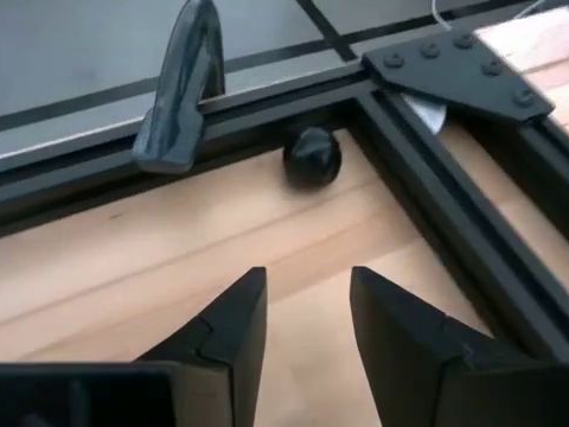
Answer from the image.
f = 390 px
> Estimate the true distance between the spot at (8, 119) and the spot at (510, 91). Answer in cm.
Looks like 130.6 cm.
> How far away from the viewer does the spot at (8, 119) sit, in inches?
43.1 in from the camera.
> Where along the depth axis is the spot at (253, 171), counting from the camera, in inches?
Roughly 6.7 in from the viewpoint.
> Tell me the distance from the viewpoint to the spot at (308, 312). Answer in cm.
Around 13.9 cm.
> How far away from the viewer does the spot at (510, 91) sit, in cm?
Depth: 17.3 cm.
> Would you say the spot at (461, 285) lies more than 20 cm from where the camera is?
no
